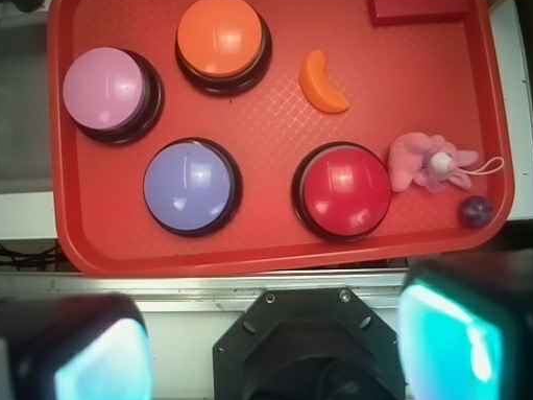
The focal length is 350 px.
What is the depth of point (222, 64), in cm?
28.3
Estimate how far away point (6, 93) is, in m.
0.33
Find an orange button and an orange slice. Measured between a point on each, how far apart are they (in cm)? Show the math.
Orange button: at (220, 36), depth ≈ 28.2 cm
Orange slice: at (324, 84), depth ≈ 30.6 cm
Gap in the image plane ≈ 9.5 cm
Depth gap = 30.6 - 28.2 = 2.4 cm
Total distance = √(gap in the image plane² + depth gap²) = √(9.5² + 2.4²) = 9.8 cm
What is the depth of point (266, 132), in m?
0.31
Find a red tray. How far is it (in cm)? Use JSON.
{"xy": [274, 249], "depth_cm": 30.7}
